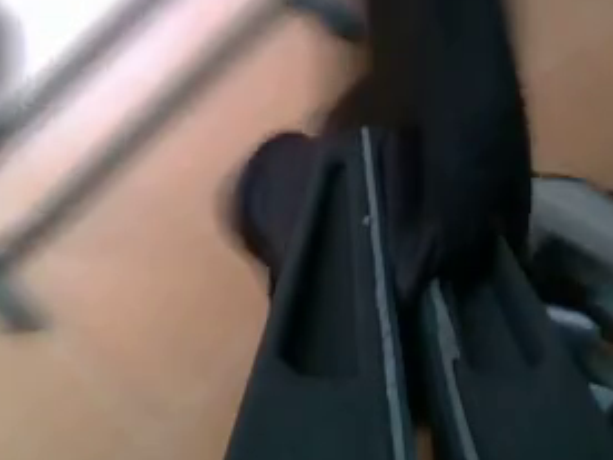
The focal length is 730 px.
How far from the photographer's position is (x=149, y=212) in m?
1.266

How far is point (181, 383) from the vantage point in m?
1.266

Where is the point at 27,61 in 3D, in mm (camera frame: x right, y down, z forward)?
(-482, -294, 1253)

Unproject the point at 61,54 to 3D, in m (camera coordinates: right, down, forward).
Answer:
(-0.425, -0.307, 1.256)

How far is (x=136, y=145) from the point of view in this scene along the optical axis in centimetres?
126.2

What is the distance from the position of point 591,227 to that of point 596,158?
0.988 ft

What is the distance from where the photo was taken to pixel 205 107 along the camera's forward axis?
1264 mm

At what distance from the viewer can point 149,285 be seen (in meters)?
1.268

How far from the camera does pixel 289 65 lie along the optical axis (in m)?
1.265

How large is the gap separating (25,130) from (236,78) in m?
0.374

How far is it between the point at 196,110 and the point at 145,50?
13.8 cm

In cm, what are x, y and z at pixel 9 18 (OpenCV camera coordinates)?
(-50.6, -36.2, 123.3)

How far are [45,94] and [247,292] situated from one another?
0.489m

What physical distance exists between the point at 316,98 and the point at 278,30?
0.141 metres

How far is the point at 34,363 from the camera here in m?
1.267

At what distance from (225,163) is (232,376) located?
0.367 m

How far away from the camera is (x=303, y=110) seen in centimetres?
125.6

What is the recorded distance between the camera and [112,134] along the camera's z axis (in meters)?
1.261
